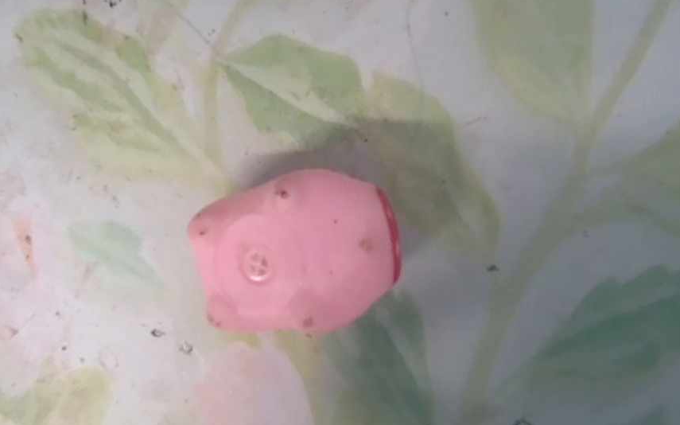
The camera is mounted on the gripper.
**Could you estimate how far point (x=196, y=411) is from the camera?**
13.3 centimeters or so.

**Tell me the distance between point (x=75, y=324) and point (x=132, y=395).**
It comes to 2.3 centimeters.

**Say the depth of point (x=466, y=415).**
12.9 centimeters or so.

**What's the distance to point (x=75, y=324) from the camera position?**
Close to 13.5 centimeters.

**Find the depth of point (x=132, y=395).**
I'd say 13.4 centimeters.

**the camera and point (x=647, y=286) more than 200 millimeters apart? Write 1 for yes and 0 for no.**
0

